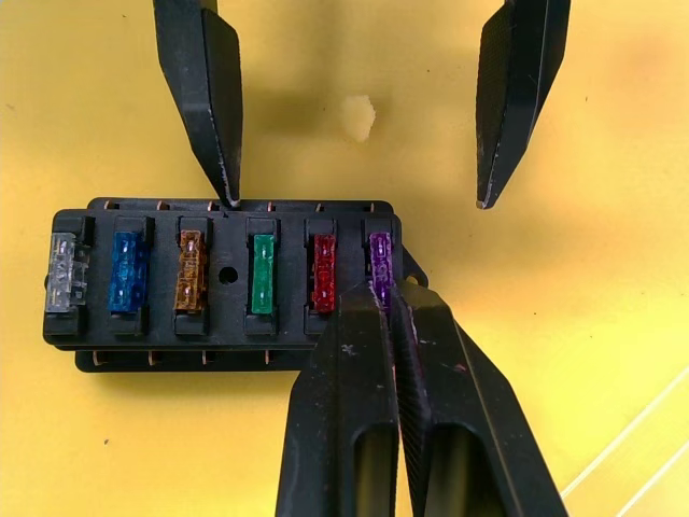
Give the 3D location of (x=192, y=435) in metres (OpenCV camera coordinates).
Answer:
(-0.044, 0.051, 0.119)

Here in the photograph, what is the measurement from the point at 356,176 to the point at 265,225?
0.140 feet

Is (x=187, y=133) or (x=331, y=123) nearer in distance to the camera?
(x=187, y=133)

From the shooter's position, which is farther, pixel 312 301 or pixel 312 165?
pixel 312 165

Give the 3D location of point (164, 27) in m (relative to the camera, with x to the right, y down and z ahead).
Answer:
(-0.043, -0.054, 0.097)

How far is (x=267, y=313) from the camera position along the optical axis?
0.101 m

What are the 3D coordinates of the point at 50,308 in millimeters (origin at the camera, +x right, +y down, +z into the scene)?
(-69, 12, 97)

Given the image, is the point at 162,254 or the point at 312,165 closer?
the point at 162,254

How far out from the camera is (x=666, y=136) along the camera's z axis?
0.474 feet

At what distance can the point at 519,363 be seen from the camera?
5.05 inches

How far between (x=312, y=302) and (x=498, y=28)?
8.5cm

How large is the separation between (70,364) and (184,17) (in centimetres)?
10.0

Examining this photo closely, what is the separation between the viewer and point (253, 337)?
0.338ft

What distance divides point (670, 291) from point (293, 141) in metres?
0.132

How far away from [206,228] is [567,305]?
4.37 inches

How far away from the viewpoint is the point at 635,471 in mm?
123

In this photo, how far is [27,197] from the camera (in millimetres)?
130

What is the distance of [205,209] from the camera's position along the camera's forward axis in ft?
0.370

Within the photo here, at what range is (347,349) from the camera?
68mm

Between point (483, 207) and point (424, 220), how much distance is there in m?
0.023

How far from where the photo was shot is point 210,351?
0.365 feet
